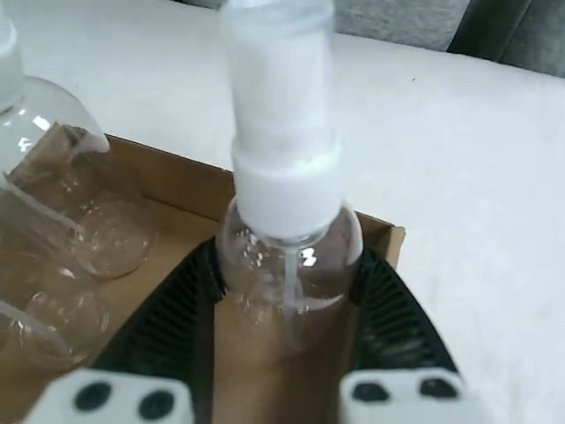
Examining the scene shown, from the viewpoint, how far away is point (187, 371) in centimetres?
8.6

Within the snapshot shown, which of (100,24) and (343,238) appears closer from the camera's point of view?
(343,238)

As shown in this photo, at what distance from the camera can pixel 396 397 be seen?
7.4cm

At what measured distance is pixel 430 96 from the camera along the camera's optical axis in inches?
10.00

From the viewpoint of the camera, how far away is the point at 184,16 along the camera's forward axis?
0.274 metres

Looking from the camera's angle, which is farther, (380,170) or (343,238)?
(380,170)

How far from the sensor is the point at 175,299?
0.346 feet

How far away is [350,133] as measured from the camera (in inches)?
9.33

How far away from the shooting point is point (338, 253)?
0.388 ft

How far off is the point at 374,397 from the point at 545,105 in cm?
25.6

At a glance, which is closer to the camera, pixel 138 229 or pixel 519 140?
pixel 138 229

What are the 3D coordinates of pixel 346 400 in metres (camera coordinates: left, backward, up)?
(-0.010, -0.073, -0.035)

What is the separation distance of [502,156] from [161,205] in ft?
0.643

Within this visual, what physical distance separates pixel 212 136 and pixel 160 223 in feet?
0.202

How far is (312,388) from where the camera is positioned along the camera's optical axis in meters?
0.170

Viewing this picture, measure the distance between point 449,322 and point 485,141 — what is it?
11.5 cm

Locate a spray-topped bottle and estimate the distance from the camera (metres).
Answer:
[266,243], 0.111 metres

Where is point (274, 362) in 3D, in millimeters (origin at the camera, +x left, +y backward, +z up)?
(8, -174, -66)
